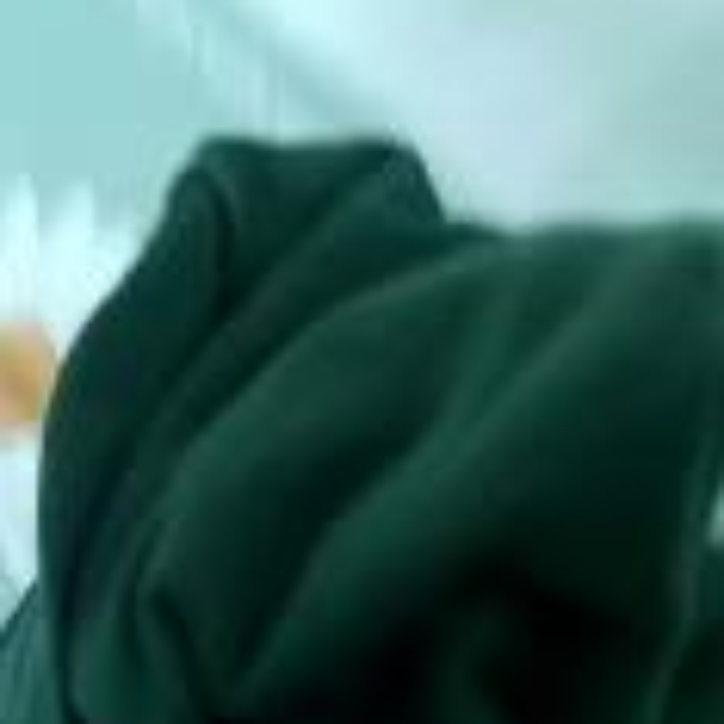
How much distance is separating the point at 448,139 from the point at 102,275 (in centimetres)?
11.5

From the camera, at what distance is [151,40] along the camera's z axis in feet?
1.494

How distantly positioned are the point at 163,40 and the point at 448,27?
8.8cm

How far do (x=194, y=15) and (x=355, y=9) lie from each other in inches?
2.06

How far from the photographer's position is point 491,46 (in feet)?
1.481

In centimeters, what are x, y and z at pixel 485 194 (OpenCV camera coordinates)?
(3.6, -5.0, 44.7)

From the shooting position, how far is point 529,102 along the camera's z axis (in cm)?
44.6

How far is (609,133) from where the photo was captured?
43.7 centimetres

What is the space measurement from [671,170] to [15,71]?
8.31 inches

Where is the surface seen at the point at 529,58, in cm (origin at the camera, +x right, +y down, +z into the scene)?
(4.8, -9.0, 44.7)

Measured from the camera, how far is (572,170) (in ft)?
1.440

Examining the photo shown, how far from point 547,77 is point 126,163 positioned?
13.0cm

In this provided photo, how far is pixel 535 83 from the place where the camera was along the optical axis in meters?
0.446

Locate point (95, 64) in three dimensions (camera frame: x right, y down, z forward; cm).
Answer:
(-8.6, -9.6, 46.1)

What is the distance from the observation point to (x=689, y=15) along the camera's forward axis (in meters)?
0.436

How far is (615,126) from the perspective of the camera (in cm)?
43.7

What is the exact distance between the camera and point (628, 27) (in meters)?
0.440
